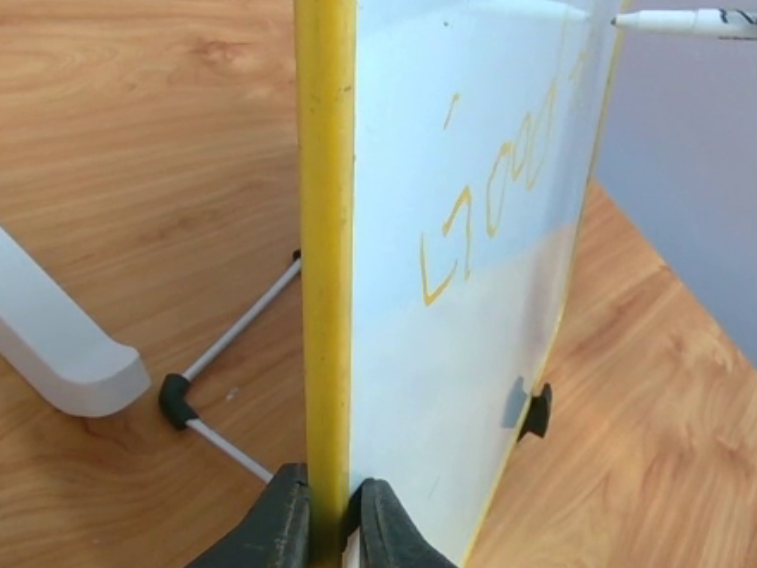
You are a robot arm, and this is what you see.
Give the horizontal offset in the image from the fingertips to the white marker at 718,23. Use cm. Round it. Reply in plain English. In the left-right direction, the white marker at 718,23 is displaced from the claw by 14 centimetres to the right.
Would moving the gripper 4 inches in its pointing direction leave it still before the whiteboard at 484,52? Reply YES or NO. NO
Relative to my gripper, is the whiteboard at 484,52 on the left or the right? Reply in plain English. Relative to the gripper, the whiteboard at 484,52 is on the right.
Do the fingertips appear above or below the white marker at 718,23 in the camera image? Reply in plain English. In the camera image, the fingertips are below the white marker at 718,23.
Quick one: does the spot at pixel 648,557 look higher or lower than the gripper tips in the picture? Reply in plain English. In the picture, the spot at pixel 648,557 appears lower than the gripper tips.
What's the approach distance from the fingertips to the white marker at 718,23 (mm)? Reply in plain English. Along the tool axis, the white marker at 718,23 sits beyond the tool tip by 203 millimetres.
